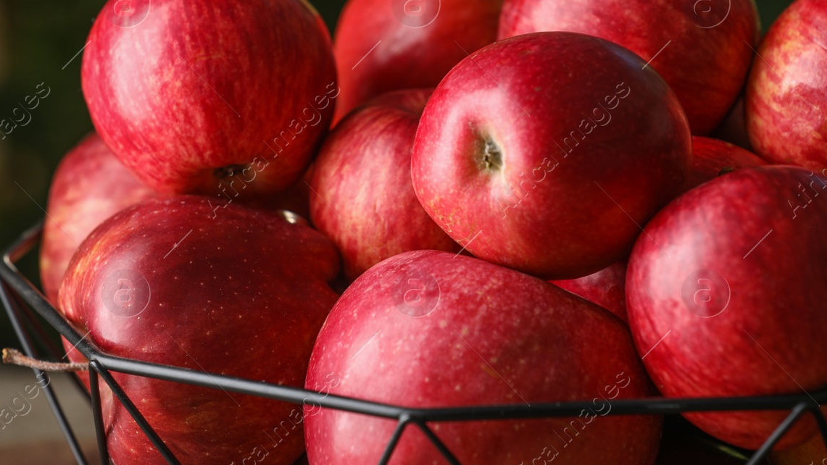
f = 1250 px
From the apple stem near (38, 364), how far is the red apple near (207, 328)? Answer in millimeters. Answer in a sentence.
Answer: In the real scene, the apple stem near (38, 364) and the red apple near (207, 328) are separated by 44 mm, point to point.
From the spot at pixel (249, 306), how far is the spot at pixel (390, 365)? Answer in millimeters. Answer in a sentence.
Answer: In the real scene, the spot at pixel (249, 306) and the spot at pixel (390, 365) are separated by 51 mm, point to point.
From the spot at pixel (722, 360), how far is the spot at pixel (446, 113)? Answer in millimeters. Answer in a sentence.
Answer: In the real scene, the spot at pixel (722, 360) and the spot at pixel (446, 113) are separated by 91 mm, point to point.
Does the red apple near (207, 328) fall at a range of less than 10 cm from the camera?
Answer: Nope
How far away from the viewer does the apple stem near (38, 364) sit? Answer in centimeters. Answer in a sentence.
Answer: In this image, the depth of the apple stem near (38, 364) is roughly 31.5 cm.
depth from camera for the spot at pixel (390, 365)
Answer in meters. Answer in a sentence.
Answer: Looking through the camera, the spot at pixel (390, 365) is about 0.289 m away.
